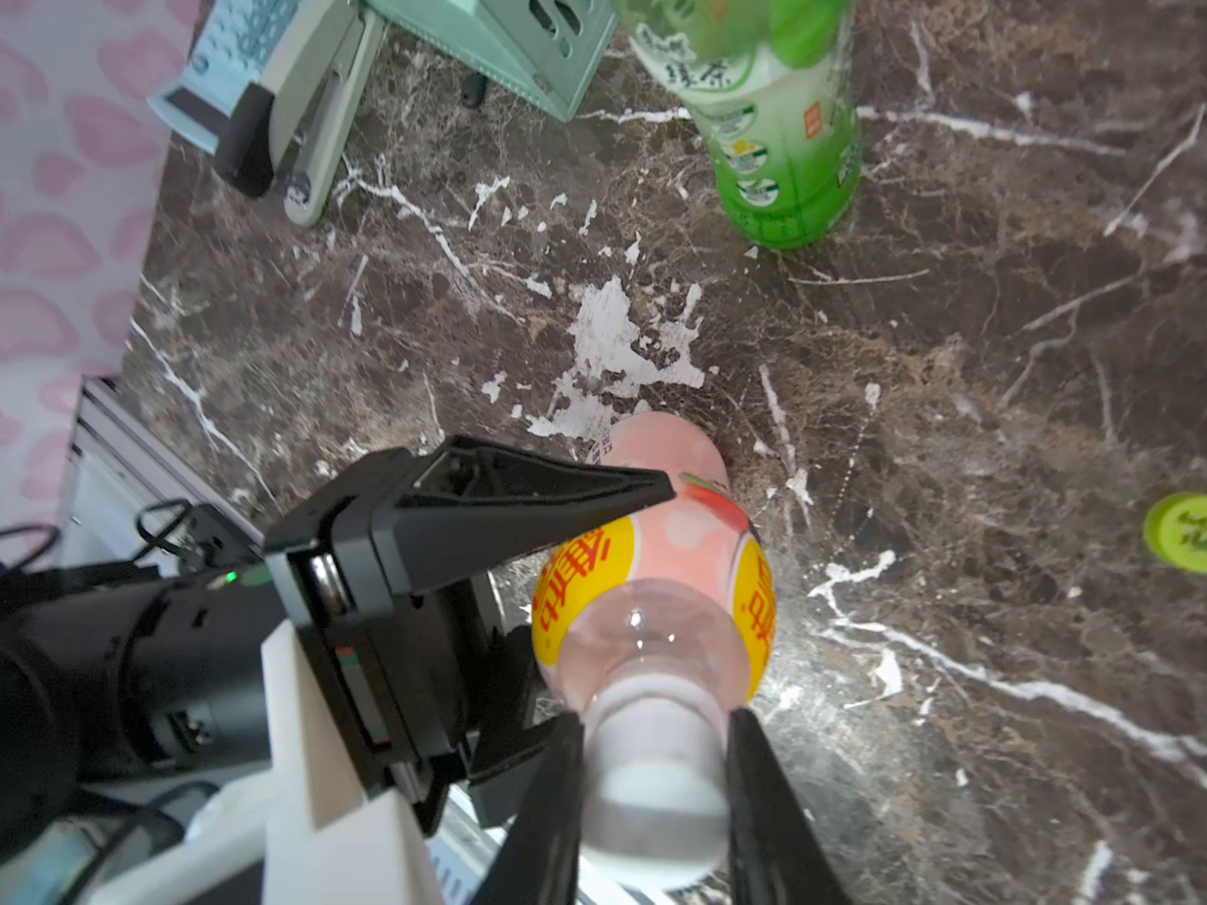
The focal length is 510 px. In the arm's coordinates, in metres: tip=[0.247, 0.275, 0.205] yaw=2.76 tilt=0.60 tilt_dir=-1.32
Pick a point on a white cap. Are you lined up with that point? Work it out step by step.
White cap: pixel (655, 793)
Spot straight below the gripper: (657, 743)
Offset right in the picture ≈ 0.004 m
Offset up in the picture ≈ -0.002 m
Picture right, in the arm's axes = (cos(yaw), sin(yaw)) = (cos(2.76), sin(2.76)) = (-0.928, 0.372)
Picture up, in the arm's axes = (-sin(yaw), cos(yaw)) = (-0.372, -0.928)
Move = offset right × picture right + offset up × picture up = 0.004 × (-0.928, 0.372) + (-0.002) × (-0.372, -0.928) = (-0.003, 0.003) m
Goal = tip + move = (0.247, 0.275) + (-0.003, 0.003) = (0.244, 0.278) m
Distance to move = √((-0.003)² + 0.003²) = 0.004 m
Lined up (within 0.02 m)? 0.004 < 0.02, so yes
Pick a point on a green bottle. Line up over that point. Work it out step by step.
Green bottle: pixel (751, 61)
Spot straight below the gripper: (657, 743)
Offset right in the picture ≈ 0.009 m
Offset up in the picture ≈ 0.146 m
Picture right, in the arm's axes = (cos(yaw), sin(yaw)) = (cos(2.76), sin(2.76)) = (-0.928, 0.372)
Picture up, in the arm's axes = (-sin(yaw), cos(yaw)) = (-0.372, -0.928)
Move = offset right × picture right + offset up × picture up = 0.009 × (-0.928, 0.372) + 0.146 × (-0.372, -0.928) = (-0.063, -0.132) m
Goal = tip + move = (0.247, 0.275) + (-0.063, -0.132) = (0.184, 0.143) m
Distance to move = √((-0.063)² + (-0.132)²) = 0.146 m
Lined up before the move (within 0.02 m)? 0.146 ≥ 0.02, so no
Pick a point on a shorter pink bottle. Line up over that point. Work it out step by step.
Shorter pink bottle: pixel (655, 595)
Spot straight below the gripper: (657, 743)
Offset right in the picture ≈ -0.012 m
Offset up in the picture ≈ 0.019 m
Picture right, in the arm's axes = (cos(yaw), sin(yaw)) = (cos(2.76), sin(2.76)) = (-0.928, 0.372)
Picture up, in the arm's axes = (-sin(yaw), cos(yaw)) = (-0.372, -0.928)
Move = offset right × picture right + offset up × picture up = -0.012 × (-0.928, 0.372) + 0.019 × (-0.372, -0.928) = (0.004, -0.022) m
Goal = tip + move = (0.247, 0.275) + (0.004, -0.022) = (0.251, 0.253) m
Distance to move = √(0.004² + (-0.022)²) = 0.022 m
Lined up before the move (within 0.02 m)? 0.022 ≥ 0.02, so no
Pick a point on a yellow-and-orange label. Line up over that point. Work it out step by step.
Yellow-and-orange label: pixel (591, 563)
Spot straight below the gripper: (657, 743)
Offset right in the picture ≈ -0.031 m
Offset up in the picture ≈ 0.024 m
Picture right, in the arm's axes = (cos(yaw), sin(yaw)) = (cos(2.76), sin(2.76)) = (-0.928, 0.372)
Picture up, in the arm's axes = (-sin(yaw), cos(yaw)) = (-0.372, -0.928)
Move = offset right × picture right + offset up × picture up = -0.031 × (-0.928, 0.372) + 0.024 × (-0.372, -0.928) = (0.020, -0.034) m
Goal = tip + move = (0.247, 0.275) + (0.020, -0.034) = (0.267, 0.241) m
Distance to move = √(0.020² + (-0.034)²) = 0.039 m
Lined up before the move (within 0.02 m)? 0.039 ≥ 0.02, so no
